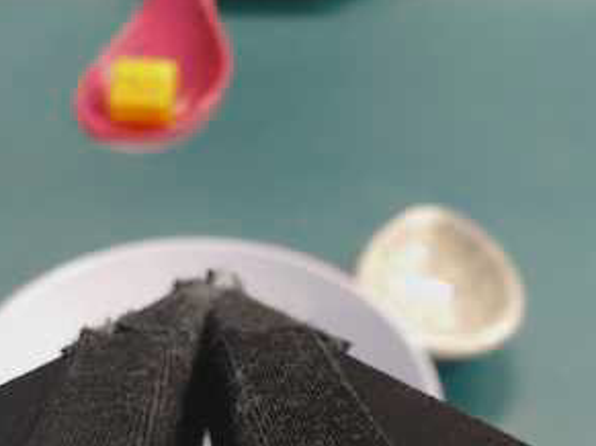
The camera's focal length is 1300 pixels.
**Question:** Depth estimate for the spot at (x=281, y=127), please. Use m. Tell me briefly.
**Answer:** 0.630 meters or so.

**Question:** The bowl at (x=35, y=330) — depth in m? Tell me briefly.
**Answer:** Looks like 0.460 meters.

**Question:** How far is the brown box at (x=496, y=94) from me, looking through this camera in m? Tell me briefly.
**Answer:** I can't find the brown box in this picture.

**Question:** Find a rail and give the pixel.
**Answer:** I can't spot any rail.

